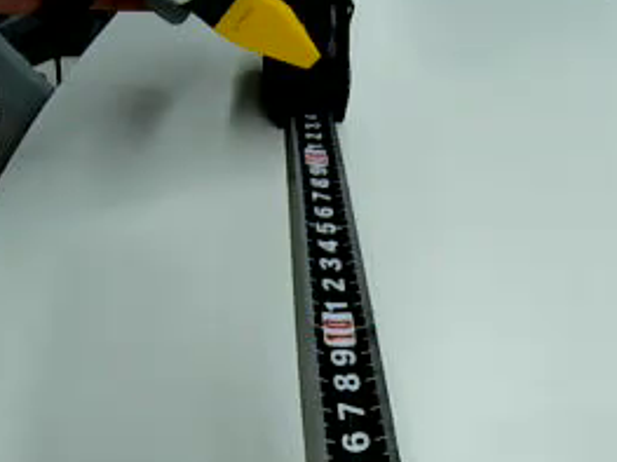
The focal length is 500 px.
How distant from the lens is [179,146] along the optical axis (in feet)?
0.828

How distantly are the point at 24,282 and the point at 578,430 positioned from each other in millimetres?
228

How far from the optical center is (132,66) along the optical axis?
0.349 meters

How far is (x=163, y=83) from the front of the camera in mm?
311

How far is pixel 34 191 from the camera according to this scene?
24.6 cm

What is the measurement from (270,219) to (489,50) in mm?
221

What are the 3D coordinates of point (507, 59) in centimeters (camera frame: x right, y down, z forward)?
(12.9, -12.6, 31.3)

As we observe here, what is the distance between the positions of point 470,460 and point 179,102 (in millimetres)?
251

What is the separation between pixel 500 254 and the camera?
0.609 ft

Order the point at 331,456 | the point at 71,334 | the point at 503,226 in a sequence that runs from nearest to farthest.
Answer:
the point at 331,456 → the point at 71,334 → the point at 503,226

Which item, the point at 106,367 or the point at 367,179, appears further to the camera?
the point at 367,179

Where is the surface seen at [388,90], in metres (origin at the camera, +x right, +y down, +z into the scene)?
(0.042, -0.083, 0.279)

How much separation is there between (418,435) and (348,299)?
51mm

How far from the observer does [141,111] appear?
11.32 inches

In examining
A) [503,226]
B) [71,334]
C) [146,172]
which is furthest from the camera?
[146,172]

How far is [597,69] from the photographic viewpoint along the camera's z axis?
31.6 centimetres

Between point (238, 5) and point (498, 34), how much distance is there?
0.219 m

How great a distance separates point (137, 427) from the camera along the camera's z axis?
0.479 ft

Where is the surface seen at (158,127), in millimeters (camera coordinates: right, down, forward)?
(-84, -62, 270)

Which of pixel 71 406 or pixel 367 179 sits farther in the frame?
pixel 367 179

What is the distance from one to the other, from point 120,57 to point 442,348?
0.346 meters

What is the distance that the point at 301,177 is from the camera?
0.702 ft

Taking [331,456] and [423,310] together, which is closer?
[331,456]
